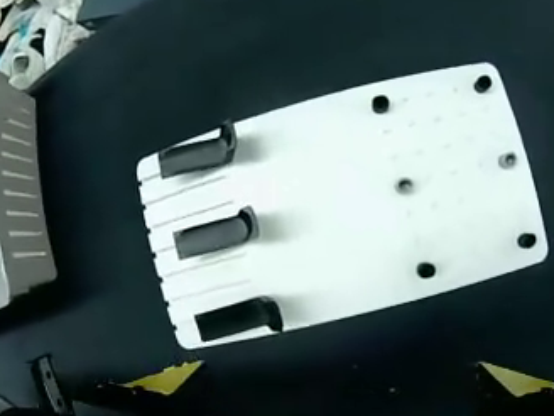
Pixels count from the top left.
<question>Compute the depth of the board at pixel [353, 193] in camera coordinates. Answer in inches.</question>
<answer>Depth: 9.6 in.</answer>
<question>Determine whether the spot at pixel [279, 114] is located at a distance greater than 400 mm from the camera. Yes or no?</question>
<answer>no</answer>
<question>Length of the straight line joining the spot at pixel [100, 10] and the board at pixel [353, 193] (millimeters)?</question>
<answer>Somewhere around 551 mm.</answer>
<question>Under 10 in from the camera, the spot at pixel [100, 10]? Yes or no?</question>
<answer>no</answer>
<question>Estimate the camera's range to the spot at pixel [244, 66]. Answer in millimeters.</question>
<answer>Maybe 279 mm.</answer>
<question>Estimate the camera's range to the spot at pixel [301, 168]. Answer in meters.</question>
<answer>Roughly 0.254 m from the viewpoint.</answer>
